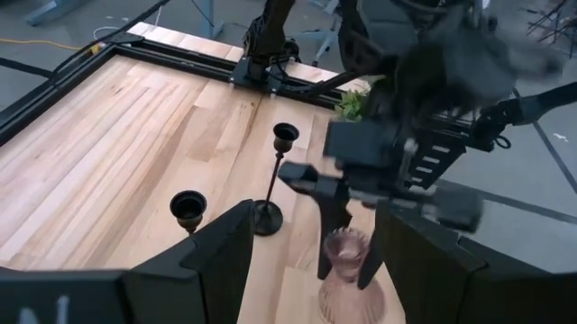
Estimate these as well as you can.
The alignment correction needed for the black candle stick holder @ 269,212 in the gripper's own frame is 4.9 centimeters to the left and 19.5 centimeters down.
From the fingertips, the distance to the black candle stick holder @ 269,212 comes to 40.4 centimeters.
